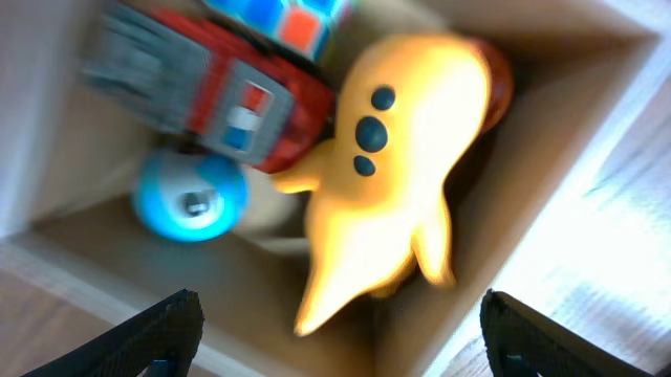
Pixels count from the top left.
the blue ball width across (cm): 5.7
front-most of the blue ball, the yellow dinosaur toy: yellow dinosaur toy
spatial distance the yellow dinosaur toy at <371, 173> to the blue ball at <190, 195> (cm): 9.4
